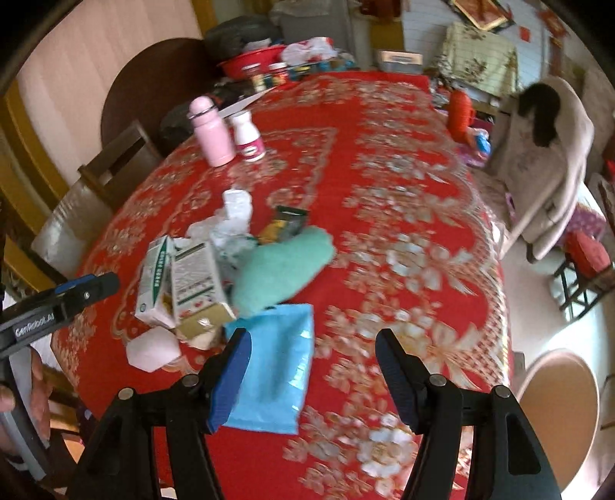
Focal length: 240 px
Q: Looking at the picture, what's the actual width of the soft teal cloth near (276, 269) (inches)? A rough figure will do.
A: ~2 inches.
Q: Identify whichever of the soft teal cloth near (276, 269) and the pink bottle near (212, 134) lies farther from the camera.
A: The pink bottle.
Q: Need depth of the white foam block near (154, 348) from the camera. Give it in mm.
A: ~205 millimetres.
